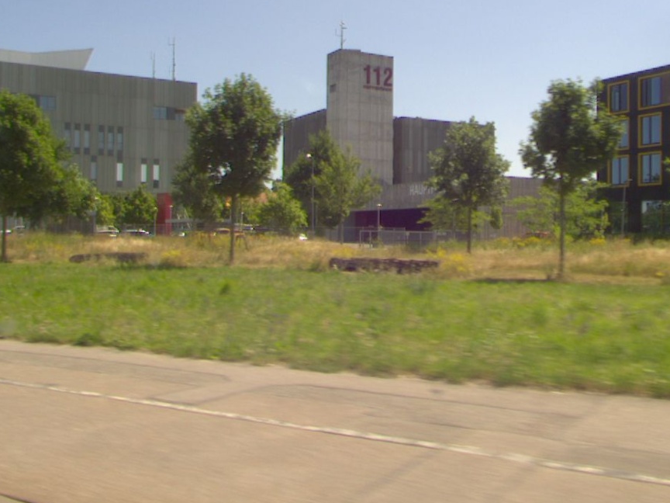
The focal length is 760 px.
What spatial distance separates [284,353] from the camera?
8.29 metres

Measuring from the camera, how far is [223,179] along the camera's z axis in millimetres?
27029

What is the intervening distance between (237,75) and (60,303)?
1515cm

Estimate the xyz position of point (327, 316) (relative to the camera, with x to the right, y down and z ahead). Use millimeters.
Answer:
(-91, 958, 11840)

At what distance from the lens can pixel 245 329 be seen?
31.3 feet

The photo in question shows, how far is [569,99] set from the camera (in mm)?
20332

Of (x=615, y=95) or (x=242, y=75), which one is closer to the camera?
(x=242, y=75)

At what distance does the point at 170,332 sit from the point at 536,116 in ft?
48.1

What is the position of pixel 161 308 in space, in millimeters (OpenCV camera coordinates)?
(-2643, 837, 11998)

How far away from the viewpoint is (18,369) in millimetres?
7933

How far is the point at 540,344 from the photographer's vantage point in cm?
814

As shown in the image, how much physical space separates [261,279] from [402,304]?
8.58 m

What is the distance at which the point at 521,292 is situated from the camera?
17.0 m

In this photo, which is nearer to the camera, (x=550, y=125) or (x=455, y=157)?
(x=550, y=125)

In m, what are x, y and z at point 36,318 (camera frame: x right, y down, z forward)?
(-4.03, 0.87, 10.75)

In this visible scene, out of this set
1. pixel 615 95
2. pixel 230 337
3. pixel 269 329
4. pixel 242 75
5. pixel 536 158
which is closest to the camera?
pixel 230 337

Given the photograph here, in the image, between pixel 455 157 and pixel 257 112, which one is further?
pixel 455 157

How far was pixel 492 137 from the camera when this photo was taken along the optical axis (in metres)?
37.6

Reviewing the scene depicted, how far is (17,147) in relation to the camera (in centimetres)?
3313

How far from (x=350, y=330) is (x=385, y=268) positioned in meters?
14.6

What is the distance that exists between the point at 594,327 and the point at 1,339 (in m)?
7.70

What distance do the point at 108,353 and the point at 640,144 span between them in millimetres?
68032

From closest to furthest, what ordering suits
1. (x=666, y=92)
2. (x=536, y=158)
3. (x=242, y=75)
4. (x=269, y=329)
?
(x=269, y=329) < (x=536, y=158) < (x=242, y=75) < (x=666, y=92)
